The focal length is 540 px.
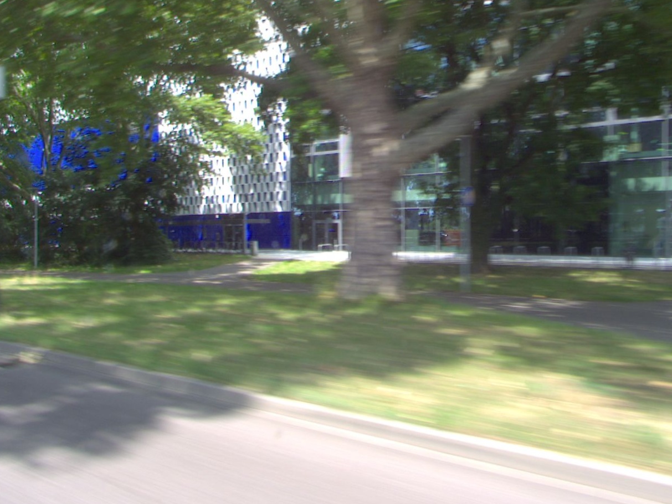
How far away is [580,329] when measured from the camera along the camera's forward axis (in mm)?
8775

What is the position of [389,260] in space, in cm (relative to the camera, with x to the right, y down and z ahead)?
(102, 14, 1027)

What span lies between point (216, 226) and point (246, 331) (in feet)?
139

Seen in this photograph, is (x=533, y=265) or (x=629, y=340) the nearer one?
(x=629, y=340)

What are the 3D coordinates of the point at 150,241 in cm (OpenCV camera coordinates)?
(-1187, -64, 3548)

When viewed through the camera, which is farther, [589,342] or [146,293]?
[146,293]

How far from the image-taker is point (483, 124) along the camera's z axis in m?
25.6

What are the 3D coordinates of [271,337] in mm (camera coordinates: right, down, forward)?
(-887, 1134, 7648)

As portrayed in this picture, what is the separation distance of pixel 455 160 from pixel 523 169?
10.2 feet

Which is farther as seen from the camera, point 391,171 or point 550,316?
point 550,316

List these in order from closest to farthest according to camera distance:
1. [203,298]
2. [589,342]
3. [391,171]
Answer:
[589,342] → [391,171] → [203,298]

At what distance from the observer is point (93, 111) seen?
1668cm

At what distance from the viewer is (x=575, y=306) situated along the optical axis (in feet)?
41.5

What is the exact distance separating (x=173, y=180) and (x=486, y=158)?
18320 mm

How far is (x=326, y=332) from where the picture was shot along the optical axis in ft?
26.3

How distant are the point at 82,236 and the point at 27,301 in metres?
28.2

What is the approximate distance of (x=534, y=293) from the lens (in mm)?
15361

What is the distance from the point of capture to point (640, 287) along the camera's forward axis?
54.6ft

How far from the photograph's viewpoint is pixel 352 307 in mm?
9766

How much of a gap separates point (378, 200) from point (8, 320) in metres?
6.72

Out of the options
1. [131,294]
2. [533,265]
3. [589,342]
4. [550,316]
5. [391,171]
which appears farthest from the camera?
[533,265]

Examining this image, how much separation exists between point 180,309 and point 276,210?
35.1m

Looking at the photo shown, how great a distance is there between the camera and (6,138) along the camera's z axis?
50.9m
